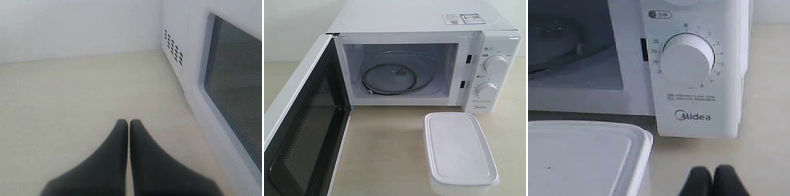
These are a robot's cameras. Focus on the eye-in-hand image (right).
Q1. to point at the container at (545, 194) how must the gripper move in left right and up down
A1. 4.8 inches left and 4.1 inches down

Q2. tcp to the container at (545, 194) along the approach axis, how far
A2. 5.8 inches

